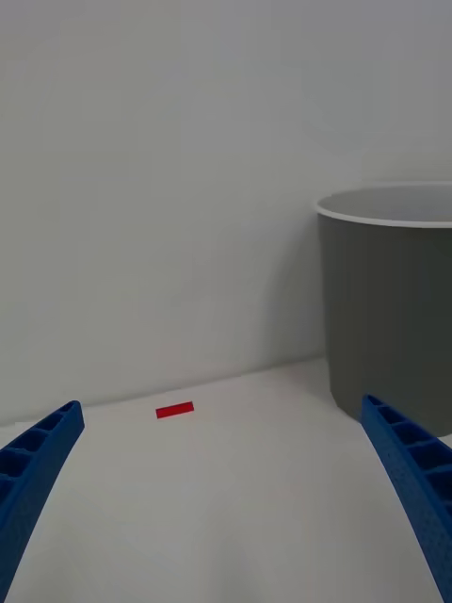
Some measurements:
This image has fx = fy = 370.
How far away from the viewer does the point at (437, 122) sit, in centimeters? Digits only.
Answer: 42.3
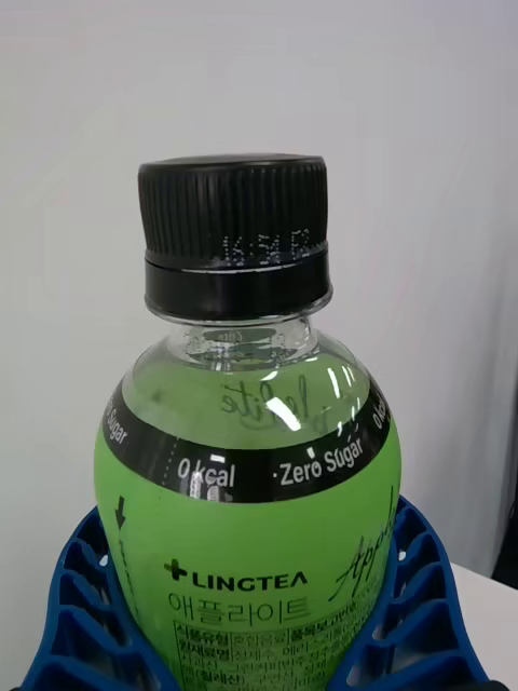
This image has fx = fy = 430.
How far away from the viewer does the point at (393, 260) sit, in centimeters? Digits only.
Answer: 53.3
